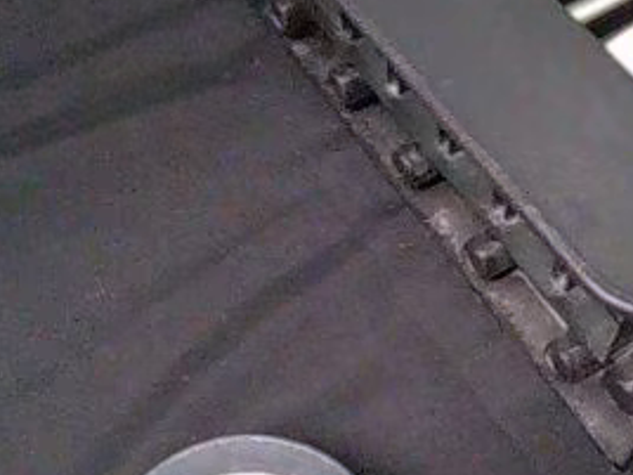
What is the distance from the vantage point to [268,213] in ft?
0.81

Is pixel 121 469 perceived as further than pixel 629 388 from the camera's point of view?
Yes

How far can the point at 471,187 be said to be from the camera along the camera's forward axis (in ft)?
0.71

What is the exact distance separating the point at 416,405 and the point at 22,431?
92mm

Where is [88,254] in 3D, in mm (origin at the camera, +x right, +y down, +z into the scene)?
(-58, 4, 246)

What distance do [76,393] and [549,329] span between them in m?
0.11

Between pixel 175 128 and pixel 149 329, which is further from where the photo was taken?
pixel 175 128

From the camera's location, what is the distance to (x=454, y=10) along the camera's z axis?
15.7 centimetres

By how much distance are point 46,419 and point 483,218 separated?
0.369 ft

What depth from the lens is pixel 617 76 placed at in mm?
145

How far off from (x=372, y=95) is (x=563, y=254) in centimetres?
12.8

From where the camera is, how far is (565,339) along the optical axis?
7.88 inches

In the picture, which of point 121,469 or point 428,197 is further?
point 428,197

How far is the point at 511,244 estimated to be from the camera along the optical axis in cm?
20.9

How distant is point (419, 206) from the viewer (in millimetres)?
234

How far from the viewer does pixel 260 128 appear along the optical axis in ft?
0.86

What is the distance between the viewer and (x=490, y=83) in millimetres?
147

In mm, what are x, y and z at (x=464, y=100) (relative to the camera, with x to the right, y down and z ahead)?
(23, -22, 146)

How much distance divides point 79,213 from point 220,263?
43mm

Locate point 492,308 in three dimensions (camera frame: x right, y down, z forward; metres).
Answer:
(0.042, 0.017, 0.220)

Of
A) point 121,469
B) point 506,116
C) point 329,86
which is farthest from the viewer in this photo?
point 329,86

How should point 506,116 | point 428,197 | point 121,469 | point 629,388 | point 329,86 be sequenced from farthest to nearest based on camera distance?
point 329,86, point 428,197, point 121,469, point 629,388, point 506,116
